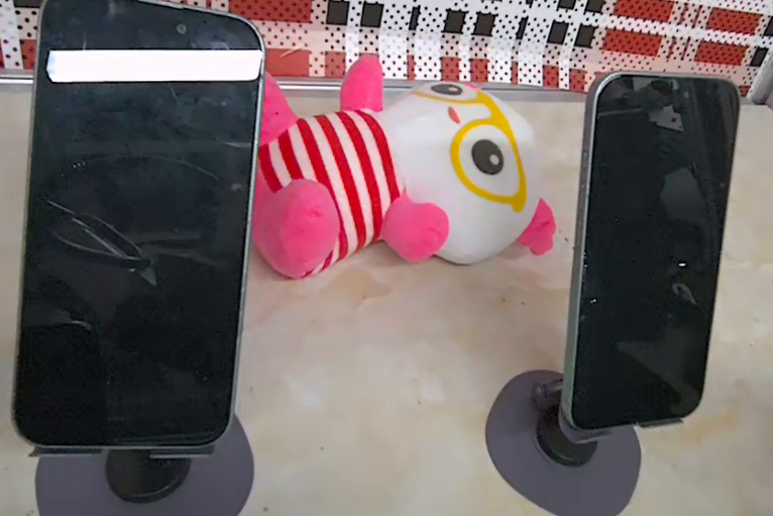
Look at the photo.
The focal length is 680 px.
### is the plush toy farther from the camera than the plain phone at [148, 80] or closer? one word please
farther

### Taking the stand at [128, 505] as the fixed target, in which direction, right or left, must the plush toy travel within the frame?
left

### Within the camera frame, is the plain phone situated up or down from the stand at [128, 505]?
up

### Should the plain phone go left or right if it is to be horizontally centred in this photo?
right

